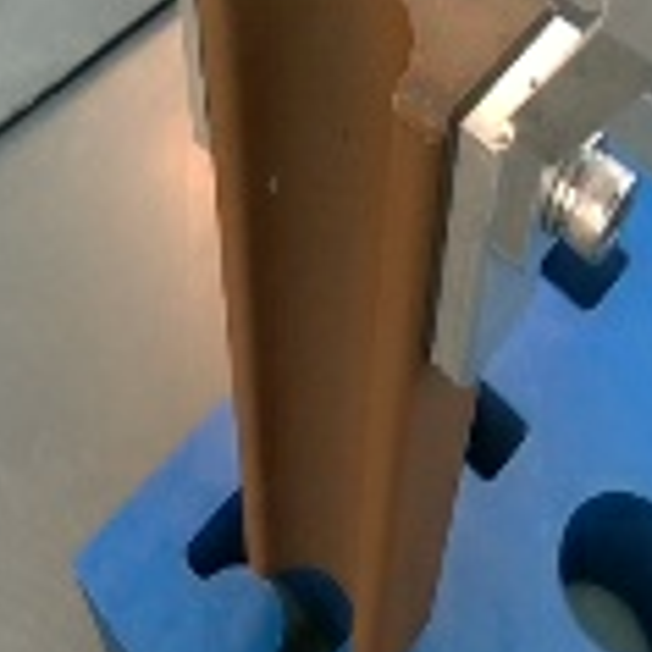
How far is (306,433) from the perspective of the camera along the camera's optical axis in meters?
0.19

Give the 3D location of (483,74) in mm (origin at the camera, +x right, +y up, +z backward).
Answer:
(20, 24, -111)

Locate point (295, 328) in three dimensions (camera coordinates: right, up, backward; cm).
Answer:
(-0.6, -0.1, -16.9)

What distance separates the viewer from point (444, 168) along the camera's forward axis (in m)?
0.11

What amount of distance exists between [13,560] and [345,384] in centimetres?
19.2

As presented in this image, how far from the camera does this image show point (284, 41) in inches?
5.23

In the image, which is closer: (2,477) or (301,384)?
(301,384)

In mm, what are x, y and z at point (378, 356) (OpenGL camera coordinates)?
(8, -4, -137)

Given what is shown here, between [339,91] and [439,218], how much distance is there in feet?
0.09

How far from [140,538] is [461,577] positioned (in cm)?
9.7

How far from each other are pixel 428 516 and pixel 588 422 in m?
0.12

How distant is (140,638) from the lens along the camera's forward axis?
0.25m

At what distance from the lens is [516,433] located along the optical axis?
0.29 meters

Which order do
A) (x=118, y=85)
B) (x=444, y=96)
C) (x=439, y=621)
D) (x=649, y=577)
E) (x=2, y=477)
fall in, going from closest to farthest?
(x=444, y=96) → (x=439, y=621) → (x=649, y=577) → (x=2, y=477) → (x=118, y=85)

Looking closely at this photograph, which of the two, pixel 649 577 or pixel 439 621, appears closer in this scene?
pixel 439 621

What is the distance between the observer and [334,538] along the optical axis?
20.9 cm

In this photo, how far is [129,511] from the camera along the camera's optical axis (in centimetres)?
26.5

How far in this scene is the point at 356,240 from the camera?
0.15m

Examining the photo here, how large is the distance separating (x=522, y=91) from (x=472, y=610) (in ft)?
0.55

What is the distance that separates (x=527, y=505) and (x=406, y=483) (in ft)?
0.40

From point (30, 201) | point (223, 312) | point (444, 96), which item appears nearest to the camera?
point (444, 96)

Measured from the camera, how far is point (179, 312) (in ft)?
1.20

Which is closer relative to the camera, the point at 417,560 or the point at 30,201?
the point at 417,560
